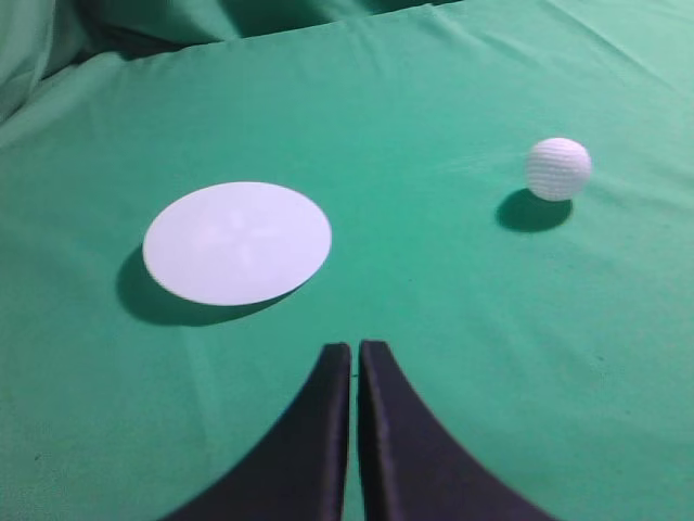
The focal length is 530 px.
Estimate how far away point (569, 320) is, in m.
0.28
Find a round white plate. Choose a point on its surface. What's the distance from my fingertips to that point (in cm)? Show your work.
Where the fingertips would meet: at (357, 381), depth ≈ 12.0 cm
Round white plate: at (234, 243), depth ≈ 34.6 cm
Forward = object depth - fingertip depth = 34.6 - 12.0 = 22.6 cm
Right of the fingertips ≈ -7.6 cm
Down from the fingertips ≈ -3.0 cm
Straight-line distance = √(forward² + right² + down²) = √(22.6² + (-7.6)² + (-3.0)²) = 24.0 cm
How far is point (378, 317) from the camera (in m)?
0.29
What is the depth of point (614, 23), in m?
0.56
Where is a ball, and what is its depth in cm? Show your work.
Pixel: (560, 165)
Opposite edges: (559, 138), (559, 200)
Apparent span = 200 - 138 = 62 px
Physical span ≈ 3.9 cm
Depth = focal length · physical span / apparent span = 530 · 3.9 / 62 = 33.3 cm
